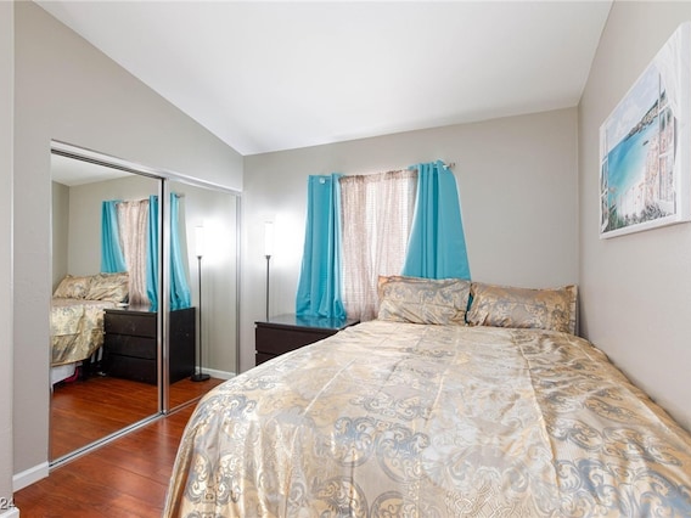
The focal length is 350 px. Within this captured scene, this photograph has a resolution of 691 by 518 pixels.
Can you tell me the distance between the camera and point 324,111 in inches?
111

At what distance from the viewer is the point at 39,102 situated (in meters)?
1.93

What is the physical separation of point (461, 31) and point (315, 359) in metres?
1.91

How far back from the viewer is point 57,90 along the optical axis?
2021 mm

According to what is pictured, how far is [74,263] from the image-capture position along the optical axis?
2180mm

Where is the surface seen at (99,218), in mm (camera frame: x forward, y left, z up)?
(2324, 1669, 275)

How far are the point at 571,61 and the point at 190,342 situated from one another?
353 cm

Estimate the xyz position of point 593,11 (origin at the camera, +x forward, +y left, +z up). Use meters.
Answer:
(1.81, -1.25, 1.26)

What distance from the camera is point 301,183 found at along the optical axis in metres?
3.48

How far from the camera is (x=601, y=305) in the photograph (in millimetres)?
1990

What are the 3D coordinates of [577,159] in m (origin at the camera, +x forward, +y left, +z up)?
(2.60, -1.68, 0.72)

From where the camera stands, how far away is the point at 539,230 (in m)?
2.69

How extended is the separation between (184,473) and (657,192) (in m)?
1.85

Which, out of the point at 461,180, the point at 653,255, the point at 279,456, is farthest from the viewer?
the point at 461,180

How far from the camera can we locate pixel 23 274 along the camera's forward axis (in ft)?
6.14

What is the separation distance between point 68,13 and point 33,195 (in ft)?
3.48

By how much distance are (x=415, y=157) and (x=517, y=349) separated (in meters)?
1.83

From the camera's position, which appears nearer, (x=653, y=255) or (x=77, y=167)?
(x=653, y=255)

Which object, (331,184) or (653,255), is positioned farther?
(331,184)

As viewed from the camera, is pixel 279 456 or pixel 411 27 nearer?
pixel 279 456

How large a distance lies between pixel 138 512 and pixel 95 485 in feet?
1.37

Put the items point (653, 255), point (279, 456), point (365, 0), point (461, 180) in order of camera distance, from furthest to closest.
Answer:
point (461, 180) → point (365, 0) → point (653, 255) → point (279, 456)

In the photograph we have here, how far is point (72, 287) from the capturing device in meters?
2.19
